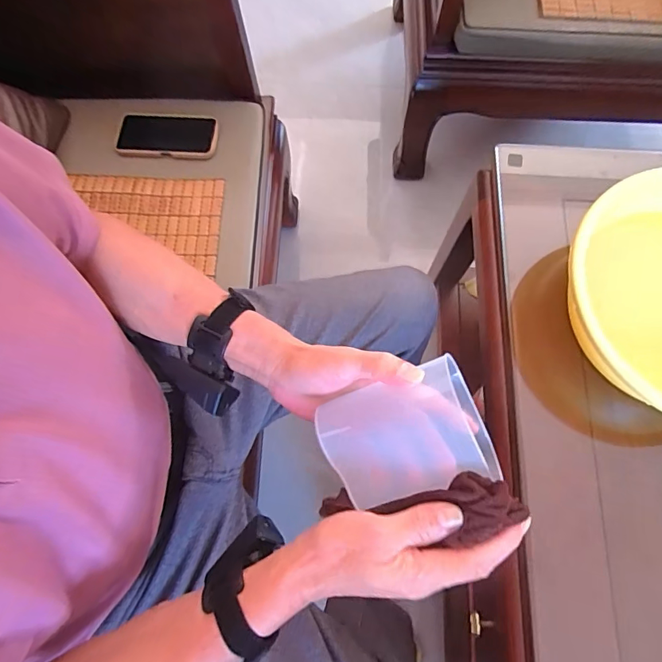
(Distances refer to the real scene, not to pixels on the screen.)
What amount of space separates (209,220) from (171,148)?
0.502 ft

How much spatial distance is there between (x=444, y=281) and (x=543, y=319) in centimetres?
35.3

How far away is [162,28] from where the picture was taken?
0.697 metres

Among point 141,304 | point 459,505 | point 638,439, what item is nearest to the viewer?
point 459,505

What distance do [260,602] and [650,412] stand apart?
20.23 inches

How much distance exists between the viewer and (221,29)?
686 mm

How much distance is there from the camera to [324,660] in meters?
0.471

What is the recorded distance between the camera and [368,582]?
303mm

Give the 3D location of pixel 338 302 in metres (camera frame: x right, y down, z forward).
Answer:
(0.010, -0.036, 0.580)

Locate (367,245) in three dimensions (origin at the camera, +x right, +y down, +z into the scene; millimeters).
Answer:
(95, -223, 1178)

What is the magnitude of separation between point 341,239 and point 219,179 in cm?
50.7

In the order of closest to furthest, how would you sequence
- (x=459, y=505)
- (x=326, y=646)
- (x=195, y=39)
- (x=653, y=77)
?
1. (x=459, y=505)
2. (x=326, y=646)
3. (x=195, y=39)
4. (x=653, y=77)

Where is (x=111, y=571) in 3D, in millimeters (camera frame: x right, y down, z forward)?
(-185, 203, 381)

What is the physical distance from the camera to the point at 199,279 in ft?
1.338

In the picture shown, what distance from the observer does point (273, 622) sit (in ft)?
1.042

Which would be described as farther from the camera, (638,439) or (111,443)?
(638,439)

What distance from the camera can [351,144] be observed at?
1.279m

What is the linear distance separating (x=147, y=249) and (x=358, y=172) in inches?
38.14

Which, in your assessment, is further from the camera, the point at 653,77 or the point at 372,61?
the point at 372,61

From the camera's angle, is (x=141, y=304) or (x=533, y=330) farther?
(x=533, y=330)

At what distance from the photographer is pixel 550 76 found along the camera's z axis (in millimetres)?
883

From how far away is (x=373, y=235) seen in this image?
1.192m

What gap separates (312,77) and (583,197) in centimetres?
94.3
